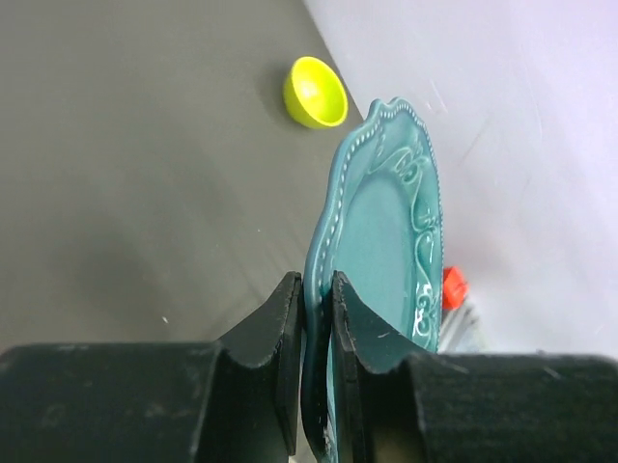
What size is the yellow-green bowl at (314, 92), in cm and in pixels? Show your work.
Actual span ≈ 11.1 cm
Edge pixels: (316, 58), (316, 127)
Apparent span = 127 - 58 = 69 px
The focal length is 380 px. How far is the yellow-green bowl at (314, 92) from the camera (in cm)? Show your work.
Depth = focal length × actual span / apparent span = 380 × 11.1 / 69 = 61.1 cm
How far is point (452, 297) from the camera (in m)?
0.703
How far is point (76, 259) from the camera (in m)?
0.364
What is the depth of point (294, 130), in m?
0.602
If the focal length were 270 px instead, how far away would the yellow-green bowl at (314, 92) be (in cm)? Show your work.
Depth = focal length × actual span / apparent span = 270 × 11.1 / 69 = 43.4 cm
